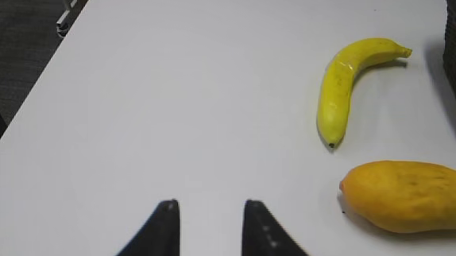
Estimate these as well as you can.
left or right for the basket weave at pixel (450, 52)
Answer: right
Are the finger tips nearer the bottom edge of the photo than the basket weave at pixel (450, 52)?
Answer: yes
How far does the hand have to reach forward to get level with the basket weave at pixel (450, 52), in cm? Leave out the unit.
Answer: 31.9
